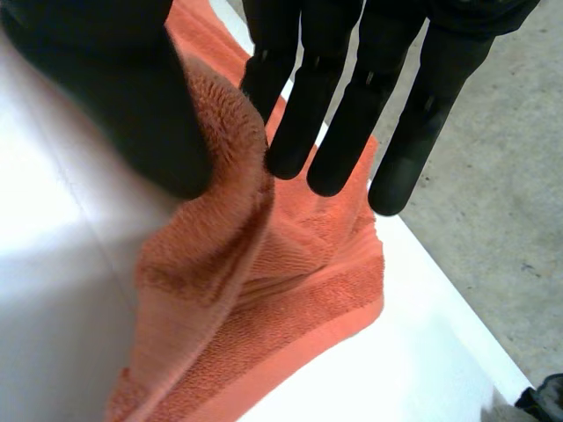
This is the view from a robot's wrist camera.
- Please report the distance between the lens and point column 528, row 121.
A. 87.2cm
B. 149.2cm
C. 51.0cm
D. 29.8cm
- C.
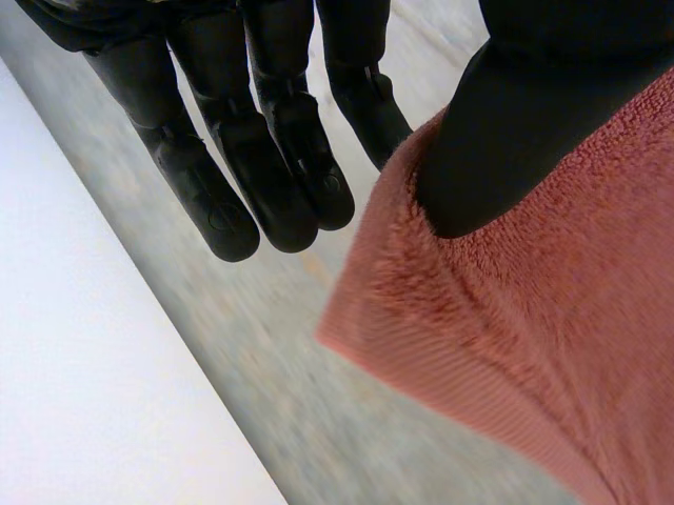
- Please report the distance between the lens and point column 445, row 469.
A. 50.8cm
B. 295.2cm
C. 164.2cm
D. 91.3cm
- A.
